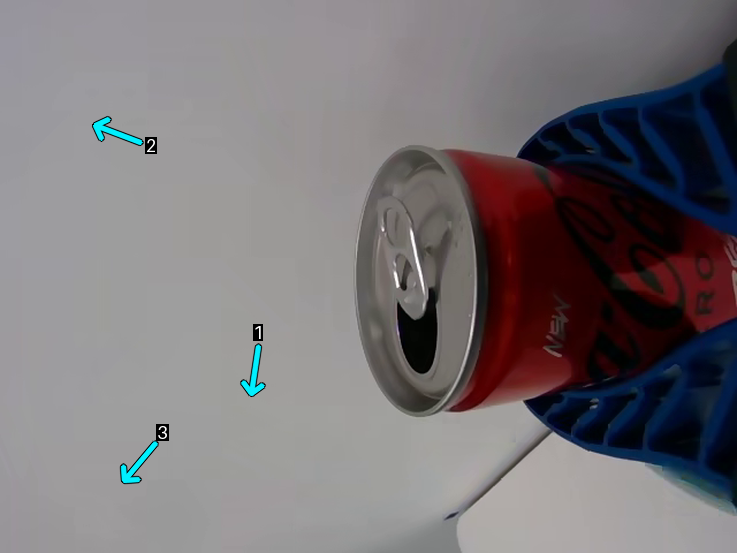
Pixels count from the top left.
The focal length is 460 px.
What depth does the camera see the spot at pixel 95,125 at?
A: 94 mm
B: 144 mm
B
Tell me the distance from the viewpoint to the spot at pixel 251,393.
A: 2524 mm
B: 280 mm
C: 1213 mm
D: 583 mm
B
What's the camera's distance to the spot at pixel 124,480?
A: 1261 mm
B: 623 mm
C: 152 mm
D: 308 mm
D
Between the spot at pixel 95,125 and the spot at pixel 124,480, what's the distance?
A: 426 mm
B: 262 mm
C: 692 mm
B
